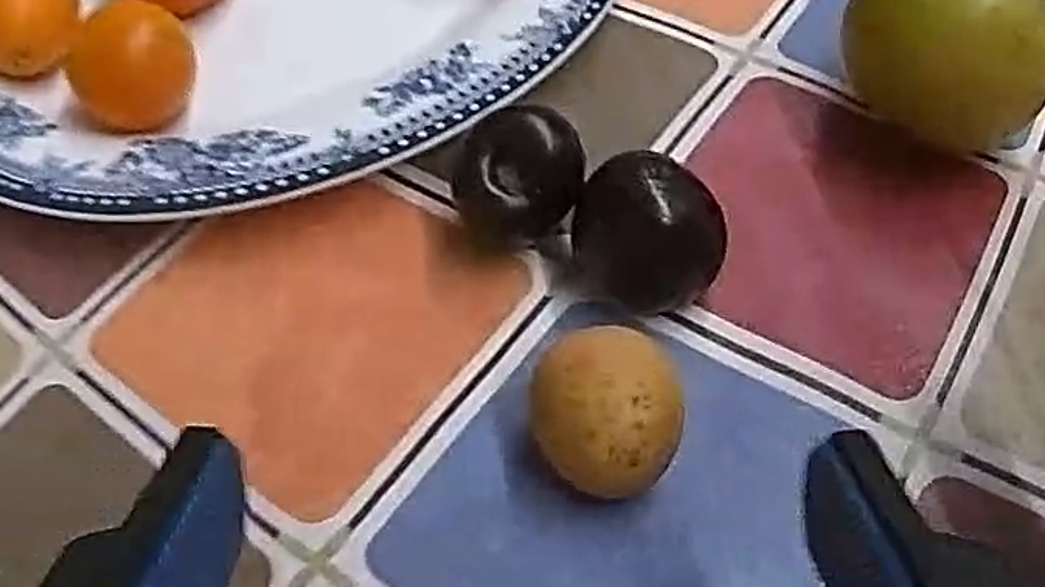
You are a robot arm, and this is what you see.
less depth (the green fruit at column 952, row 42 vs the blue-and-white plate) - The green fruit
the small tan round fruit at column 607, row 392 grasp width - 2.5 centimeters
